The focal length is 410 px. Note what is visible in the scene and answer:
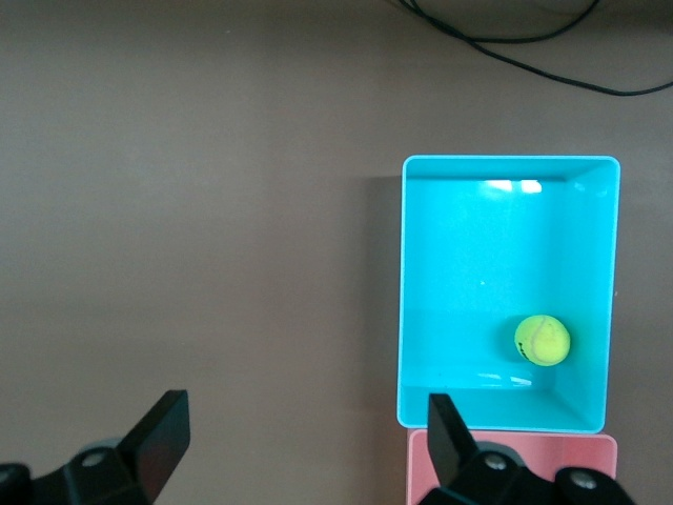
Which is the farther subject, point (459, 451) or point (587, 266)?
point (587, 266)

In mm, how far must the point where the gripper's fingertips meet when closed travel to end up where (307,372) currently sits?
441

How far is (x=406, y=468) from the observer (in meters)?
0.59

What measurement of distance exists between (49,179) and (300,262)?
1.282ft

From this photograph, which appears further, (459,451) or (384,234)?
(384,234)

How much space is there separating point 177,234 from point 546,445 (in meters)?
0.61

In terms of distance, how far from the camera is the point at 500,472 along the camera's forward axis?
0.10 metres

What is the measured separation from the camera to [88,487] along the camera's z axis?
9.6 cm

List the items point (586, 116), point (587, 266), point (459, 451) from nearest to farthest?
point (459, 451)
point (587, 266)
point (586, 116)

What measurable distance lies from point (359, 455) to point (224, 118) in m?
0.52

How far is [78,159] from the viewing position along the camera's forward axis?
0.59 metres

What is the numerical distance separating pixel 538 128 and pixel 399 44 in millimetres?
223

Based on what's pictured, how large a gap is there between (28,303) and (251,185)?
38.5cm

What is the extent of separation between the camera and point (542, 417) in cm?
50.3

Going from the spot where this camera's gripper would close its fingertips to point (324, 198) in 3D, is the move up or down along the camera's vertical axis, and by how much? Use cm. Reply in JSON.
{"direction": "up", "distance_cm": 13.8}

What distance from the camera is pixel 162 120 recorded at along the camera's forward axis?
579 millimetres

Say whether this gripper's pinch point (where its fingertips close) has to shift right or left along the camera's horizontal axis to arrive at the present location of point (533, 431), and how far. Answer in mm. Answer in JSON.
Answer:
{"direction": "right", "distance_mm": 242}

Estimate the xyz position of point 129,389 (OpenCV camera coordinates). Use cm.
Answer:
(-31.4, 20.3, 60.6)

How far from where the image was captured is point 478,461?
0.11m

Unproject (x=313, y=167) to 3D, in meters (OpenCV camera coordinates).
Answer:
(-0.035, -0.121, 0.571)

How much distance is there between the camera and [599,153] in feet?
1.80

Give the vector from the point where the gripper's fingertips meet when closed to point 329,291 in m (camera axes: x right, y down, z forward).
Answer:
(-0.003, -0.006, 0.416)

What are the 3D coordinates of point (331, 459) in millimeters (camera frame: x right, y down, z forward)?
(-11, 301, 595)

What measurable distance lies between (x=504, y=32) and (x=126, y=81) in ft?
1.74

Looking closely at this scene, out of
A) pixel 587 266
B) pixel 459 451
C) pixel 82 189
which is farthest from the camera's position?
pixel 82 189

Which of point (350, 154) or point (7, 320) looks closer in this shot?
point (350, 154)

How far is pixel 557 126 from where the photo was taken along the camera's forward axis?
0.55 m
